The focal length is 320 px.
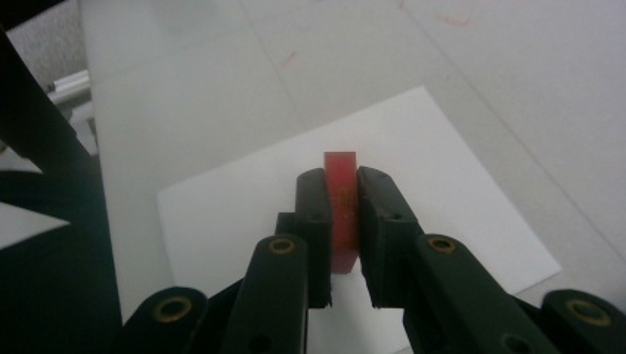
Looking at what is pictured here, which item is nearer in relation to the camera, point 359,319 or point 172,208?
point 359,319

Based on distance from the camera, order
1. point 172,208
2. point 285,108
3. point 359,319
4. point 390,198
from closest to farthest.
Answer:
point 390,198
point 359,319
point 172,208
point 285,108

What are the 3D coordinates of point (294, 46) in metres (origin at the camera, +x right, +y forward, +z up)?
(-0.011, 0.194, 0.079)

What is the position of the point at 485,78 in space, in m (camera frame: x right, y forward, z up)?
(0.094, 0.173, 0.053)

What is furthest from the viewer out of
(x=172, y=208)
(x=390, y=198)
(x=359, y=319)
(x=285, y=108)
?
(x=285, y=108)

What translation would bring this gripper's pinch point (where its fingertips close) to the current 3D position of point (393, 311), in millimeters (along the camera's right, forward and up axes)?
(23, 14, -47)

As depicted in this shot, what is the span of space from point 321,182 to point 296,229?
0.078 feet

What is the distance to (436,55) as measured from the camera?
0.183 metres

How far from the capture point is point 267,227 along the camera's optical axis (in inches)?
5.76

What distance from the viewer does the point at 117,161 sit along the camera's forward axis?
169mm

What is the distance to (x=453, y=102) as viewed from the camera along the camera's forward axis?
168 millimetres

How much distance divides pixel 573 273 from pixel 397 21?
16.0 cm

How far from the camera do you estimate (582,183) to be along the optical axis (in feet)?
0.472

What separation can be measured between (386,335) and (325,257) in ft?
0.220

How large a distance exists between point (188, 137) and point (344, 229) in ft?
0.381

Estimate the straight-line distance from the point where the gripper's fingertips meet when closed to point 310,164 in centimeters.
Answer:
4.9

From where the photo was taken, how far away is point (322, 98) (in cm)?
17.6

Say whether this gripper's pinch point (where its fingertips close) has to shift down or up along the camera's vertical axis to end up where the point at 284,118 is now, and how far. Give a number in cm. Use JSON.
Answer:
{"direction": "up", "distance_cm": 3.8}

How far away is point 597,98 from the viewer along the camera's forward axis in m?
0.163

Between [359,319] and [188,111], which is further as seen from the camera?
[188,111]

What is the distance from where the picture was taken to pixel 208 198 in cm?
15.5

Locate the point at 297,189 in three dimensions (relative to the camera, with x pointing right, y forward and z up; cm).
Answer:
(-0.4, 9.5, -0.4)

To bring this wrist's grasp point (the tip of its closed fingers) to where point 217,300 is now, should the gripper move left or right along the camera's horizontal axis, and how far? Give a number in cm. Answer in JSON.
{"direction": "left", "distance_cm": 2.8}

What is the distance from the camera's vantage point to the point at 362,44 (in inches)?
7.51

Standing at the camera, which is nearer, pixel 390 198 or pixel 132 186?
pixel 390 198

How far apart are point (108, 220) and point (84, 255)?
0.059 metres

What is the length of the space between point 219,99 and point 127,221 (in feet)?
0.262
